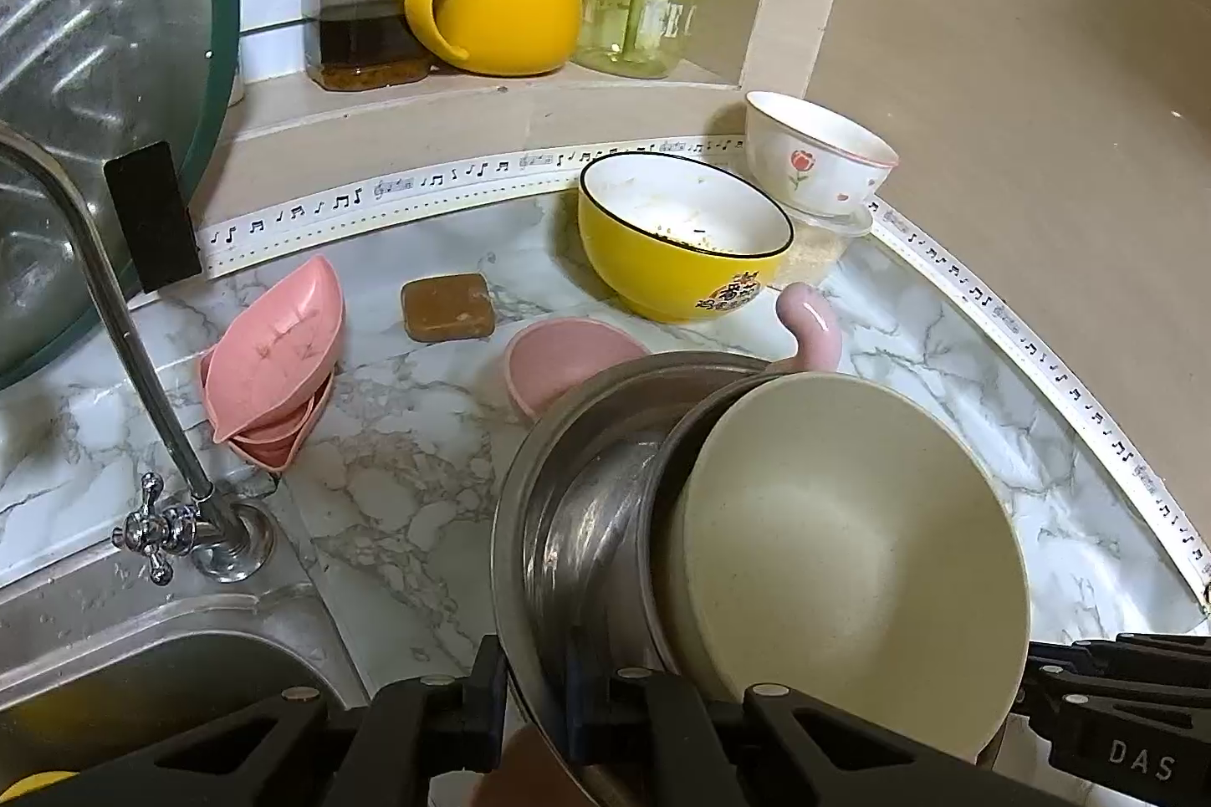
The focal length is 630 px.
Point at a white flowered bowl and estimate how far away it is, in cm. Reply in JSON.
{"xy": [819, 152], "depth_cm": 31.7}
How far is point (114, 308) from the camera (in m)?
0.155
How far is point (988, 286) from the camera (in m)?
0.345
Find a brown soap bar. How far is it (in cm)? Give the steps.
Location: (447, 305)
Opposite edges: (402, 313), (493, 303)
Span in pixels = sqrt((493 - 402)**2 + (313 - 303)**2) = 92 px
Actual span ~ 5.3 cm
Distance = focal length * actual span / span in pixels = 630 * 5.3 / 92 = 36.3 cm
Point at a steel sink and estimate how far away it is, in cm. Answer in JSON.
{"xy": [92, 692], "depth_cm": 23.6}
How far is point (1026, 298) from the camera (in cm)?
32.0
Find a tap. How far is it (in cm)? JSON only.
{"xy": [124, 340], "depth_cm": 16.5}
